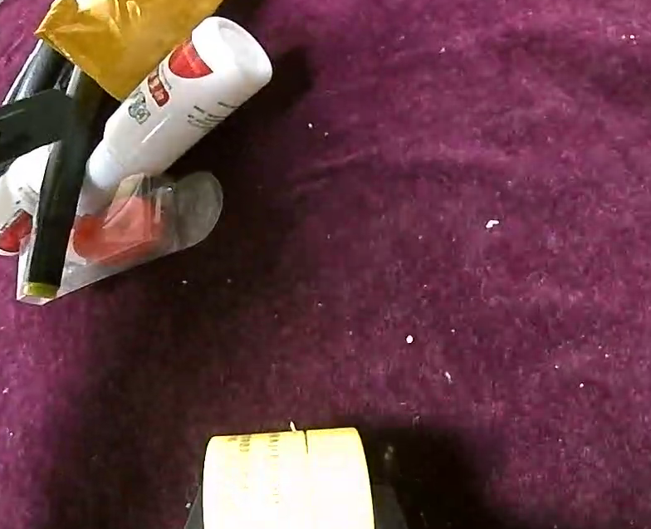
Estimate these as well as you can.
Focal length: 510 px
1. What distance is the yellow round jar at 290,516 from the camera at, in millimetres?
The yellow round jar at 290,516 lies at roughly 85 millimetres from the camera.
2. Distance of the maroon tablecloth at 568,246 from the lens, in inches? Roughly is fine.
The z-distance from the camera to the maroon tablecloth at 568,246 is 5 inches.
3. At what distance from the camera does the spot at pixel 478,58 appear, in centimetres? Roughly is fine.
From where the picture was taken, the spot at pixel 478,58 is about 14 centimetres away.
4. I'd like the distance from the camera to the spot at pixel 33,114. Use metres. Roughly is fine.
The spot at pixel 33,114 lies at roughly 0.14 metres from the camera.
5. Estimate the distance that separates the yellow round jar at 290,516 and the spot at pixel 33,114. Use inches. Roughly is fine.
Straight-line distance, the yellow round jar at 290,516 to the spot at pixel 33,114: 5 inches.
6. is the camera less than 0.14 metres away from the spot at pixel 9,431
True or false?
False
